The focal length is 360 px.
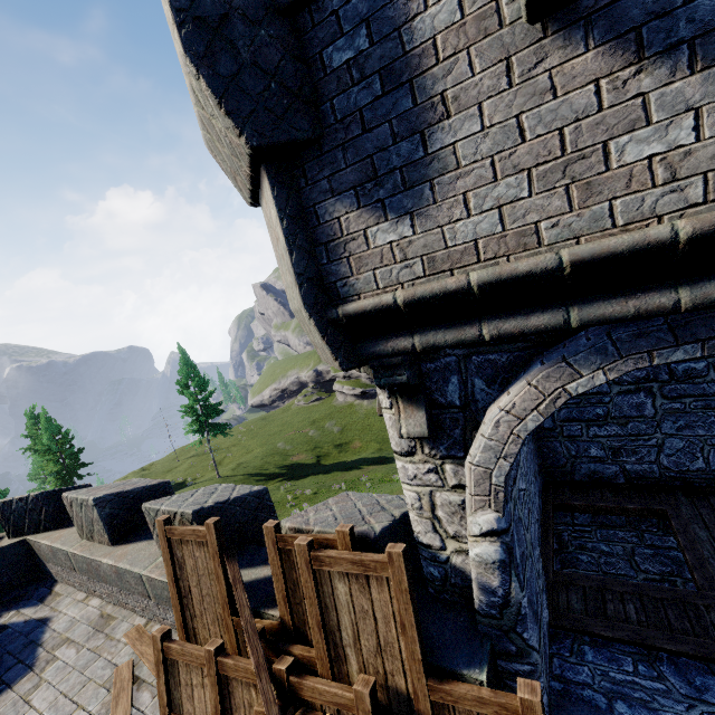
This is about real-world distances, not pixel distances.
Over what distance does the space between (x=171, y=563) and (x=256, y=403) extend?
71.6 m

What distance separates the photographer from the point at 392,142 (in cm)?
241

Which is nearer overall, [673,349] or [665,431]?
[673,349]

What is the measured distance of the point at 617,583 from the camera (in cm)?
468

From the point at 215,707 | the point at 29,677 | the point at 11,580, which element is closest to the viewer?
the point at 215,707

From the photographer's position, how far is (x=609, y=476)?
6.52 m

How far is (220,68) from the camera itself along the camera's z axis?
2.38m

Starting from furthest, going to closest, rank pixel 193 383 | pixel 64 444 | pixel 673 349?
1. pixel 64 444
2. pixel 193 383
3. pixel 673 349

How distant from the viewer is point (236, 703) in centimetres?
398

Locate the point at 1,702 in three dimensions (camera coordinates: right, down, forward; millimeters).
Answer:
(-5338, 5171, 5363)

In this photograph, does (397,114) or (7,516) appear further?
(7,516)

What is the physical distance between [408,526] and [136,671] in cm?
475

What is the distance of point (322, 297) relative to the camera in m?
2.96

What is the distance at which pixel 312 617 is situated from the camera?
3.65 metres

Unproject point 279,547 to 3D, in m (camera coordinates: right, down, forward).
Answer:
(-0.88, 2.15, 4.04)

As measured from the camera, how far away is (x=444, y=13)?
2084 millimetres

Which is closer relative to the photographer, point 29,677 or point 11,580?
point 29,677

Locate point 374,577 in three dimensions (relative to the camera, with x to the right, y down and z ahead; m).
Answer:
(0.16, 2.07, 3.36)

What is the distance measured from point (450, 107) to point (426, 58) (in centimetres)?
33

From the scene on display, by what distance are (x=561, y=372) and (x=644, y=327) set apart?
0.54 meters

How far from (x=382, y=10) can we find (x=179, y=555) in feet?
19.8

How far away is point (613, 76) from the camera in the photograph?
6.00ft

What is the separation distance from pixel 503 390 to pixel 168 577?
5036 mm
